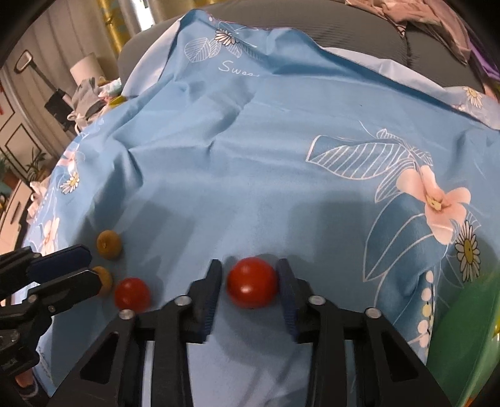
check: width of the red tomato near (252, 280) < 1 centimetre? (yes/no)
No
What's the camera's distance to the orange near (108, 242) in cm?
The distance between the lens and the orange near (108, 242) is 13.5 centimetres.
